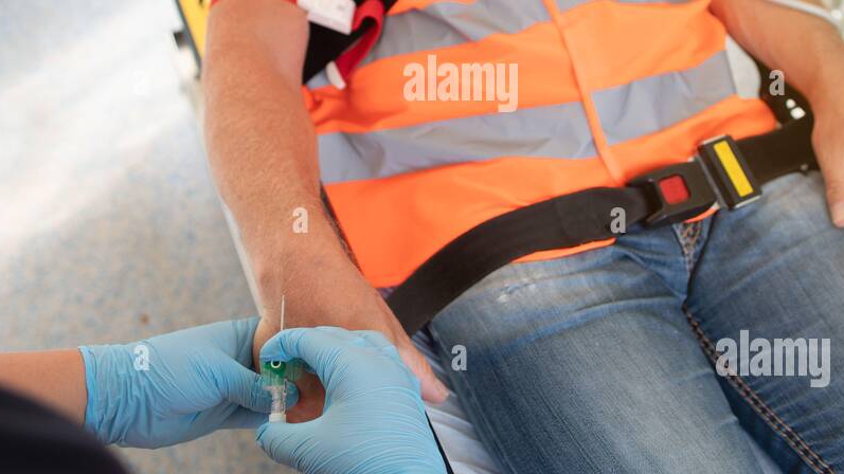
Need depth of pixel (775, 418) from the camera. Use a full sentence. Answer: The range from the camera to pixel (775, 418) is 70.9 centimeters.
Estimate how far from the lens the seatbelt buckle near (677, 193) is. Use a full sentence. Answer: Measured from the camera, the seatbelt buckle near (677, 193) is 73.6 centimeters away.
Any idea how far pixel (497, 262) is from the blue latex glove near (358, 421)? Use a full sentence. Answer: The direct distance between pixel (497, 262) and the blue latex glove near (358, 421) works out to 18.5 centimeters.
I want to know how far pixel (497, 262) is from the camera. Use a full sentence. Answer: From where the picture was taken, pixel (497, 262) is about 70.8 centimeters away.
